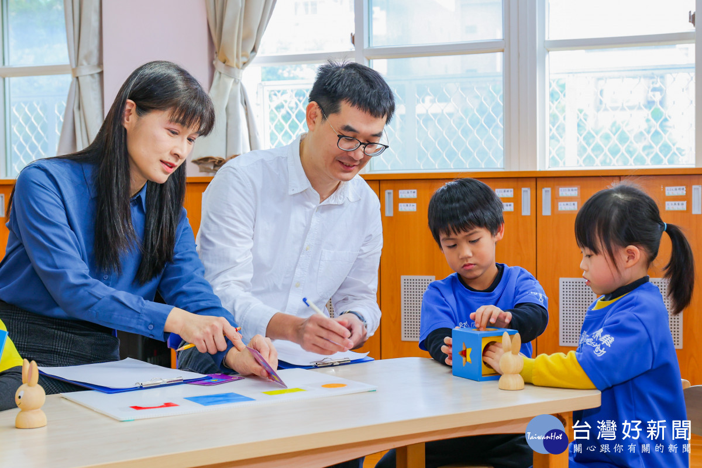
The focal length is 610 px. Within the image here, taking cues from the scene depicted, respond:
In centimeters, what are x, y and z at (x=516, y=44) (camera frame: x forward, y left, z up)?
(389, -106, 122)

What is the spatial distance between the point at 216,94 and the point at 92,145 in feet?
8.63

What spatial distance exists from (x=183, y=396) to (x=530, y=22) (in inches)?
139

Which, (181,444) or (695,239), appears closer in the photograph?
(181,444)

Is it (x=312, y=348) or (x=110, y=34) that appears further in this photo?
(x=110, y=34)

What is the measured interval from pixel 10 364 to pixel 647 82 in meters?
3.84

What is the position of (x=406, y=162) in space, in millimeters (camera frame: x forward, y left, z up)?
(4117, -379, 486)

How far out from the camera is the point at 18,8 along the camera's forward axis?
453cm

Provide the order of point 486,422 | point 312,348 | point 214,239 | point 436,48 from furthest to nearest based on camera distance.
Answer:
point 436,48, point 214,239, point 312,348, point 486,422

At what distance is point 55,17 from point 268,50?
5.33ft

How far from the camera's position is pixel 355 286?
197cm

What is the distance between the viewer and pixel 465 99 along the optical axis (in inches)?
158

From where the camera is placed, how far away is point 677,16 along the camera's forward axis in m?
3.75

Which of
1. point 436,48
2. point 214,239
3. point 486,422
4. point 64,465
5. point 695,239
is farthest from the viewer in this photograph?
point 436,48

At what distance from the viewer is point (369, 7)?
4.13 metres

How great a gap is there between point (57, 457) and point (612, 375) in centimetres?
100

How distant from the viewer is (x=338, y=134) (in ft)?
5.61

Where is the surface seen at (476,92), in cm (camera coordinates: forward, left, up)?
(400, -83, 93)

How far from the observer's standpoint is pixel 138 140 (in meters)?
1.46

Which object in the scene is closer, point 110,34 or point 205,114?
point 205,114

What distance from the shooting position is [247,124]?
4098 mm

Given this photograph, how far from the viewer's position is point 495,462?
138cm

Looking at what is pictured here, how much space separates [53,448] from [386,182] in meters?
2.88
